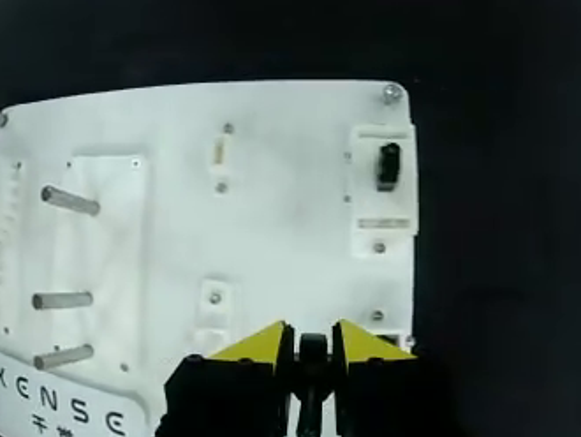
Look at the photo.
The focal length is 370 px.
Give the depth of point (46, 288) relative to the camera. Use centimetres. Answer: Point (46, 288) sits about 19.2 cm away.
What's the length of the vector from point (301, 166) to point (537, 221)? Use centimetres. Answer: Straight line: 13.2 cm.
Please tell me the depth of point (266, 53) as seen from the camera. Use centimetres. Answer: The depth is 20.2 cm.
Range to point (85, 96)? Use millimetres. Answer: Looks like 210 mm.
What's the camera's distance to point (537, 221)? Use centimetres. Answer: 17.1 cm from the camera.
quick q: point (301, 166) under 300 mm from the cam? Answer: Yep
